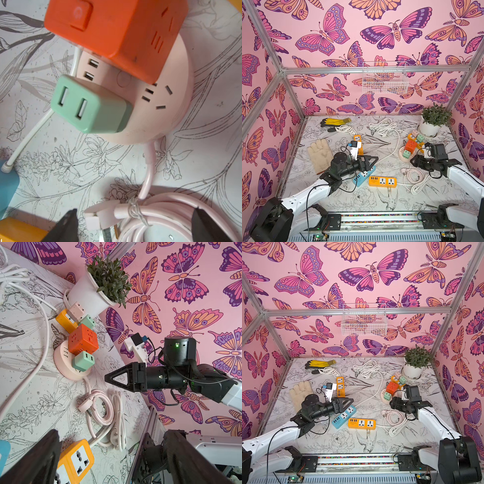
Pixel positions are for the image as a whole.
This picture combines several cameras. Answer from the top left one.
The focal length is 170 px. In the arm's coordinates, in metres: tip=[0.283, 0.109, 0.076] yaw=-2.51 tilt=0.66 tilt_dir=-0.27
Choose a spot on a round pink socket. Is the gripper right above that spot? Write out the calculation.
Round pink socket: at (174, 95)
Where the gripper would land: (167, 186)
Offset right in the picture ~ 0.014 m
Offset up in the picture ~ 0.073 m
Picture right, in the arm's axes = (cos(yaw), sin(yaw)) = (cos(-2.51), sin(-2.51)) = (-0.807, -0.590)
Picture up, in the arm's axes = (-sin(yaw), cos(yaw)) = (0.590, -0.807)
Move = offset right * picture right + offset up * picture up = 0.014 * (-0.807, -0.590) + 0.073 * (0.590, -0.807) = (0.032, -0.067) m
New position = tip + move = (0.283, 0.109) + (0.032, -0.067) = (0.315, 0.042) m
Distance to move = sqrt(0.032**2 + (-0.067)**2) = 0.074 m
Lined up (within 0.02 m)? 0.074 >= 0.02, so no
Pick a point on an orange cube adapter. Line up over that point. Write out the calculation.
Orange cube adapter: at (117, 23)
Where the gripper would land: (167, 186)
Offset right in the picture ~ 0.001 m
Offset up in the picture ~ 0.095 m
Picture right, in the arm's axes = (cos(yaw), sin(yaw)) = (cos(-2.51), sin(-2.51)) = (-0.807, -0.590)
Picture up, in the arm's axes = (-sin(yaw), cos(yaw)) = (0.590, -0.807)
Move = offset right * picture right + offset up * picture up = 0.001 * (-0.807, -0.590) + 0.095 * (0.590, -0.807) = (0.055, -0.077) m
New position = tip + move = (0.283, 0.109) + (0.055, -0.077) = (0.338, 0.032) m
Distance to move = sqrt(0.055**2 + (-0.077)**2) = 0.095 m
Lined up before the move (within 0.02 m)? 0.095 >= 0.02, so no
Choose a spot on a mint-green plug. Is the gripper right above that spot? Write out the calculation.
Mint-green plug: at (90, 105)
Where the gripper would land: (167, 186)
Offset right in the picture ~ -0.027 m
Offset up in the picture ~ 0.062 m
Picture right, in the arm's axes = (cos(yaw), sin(yaw)) = (cos(-2.51), sin(-2.51)) = (-0.807, -0.590)
Picture up, in the arm's axes = (-sin(yaw), cos(yaw)) = (0.590, -0.807)
Move = offset right * picture right + offset up * picture up = -0.027 * (-0.807, -0.590) + 0.062 * (0.590, -0.807) = (0.058, -0.034) m
New position = tip + move = (0.283, 0.109) + (0.058, -0.034) = (0.341, 0.075) m
Distance to move = sqrt(0.058**2 + (-0.034)**2) = 0.067 m
Lined up (within 0.02 m)? 0.067 >= 0.02, so no
